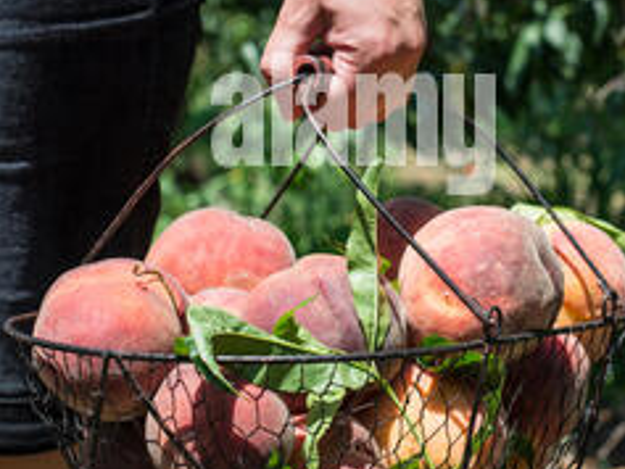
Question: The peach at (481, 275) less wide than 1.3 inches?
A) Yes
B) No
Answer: B) No

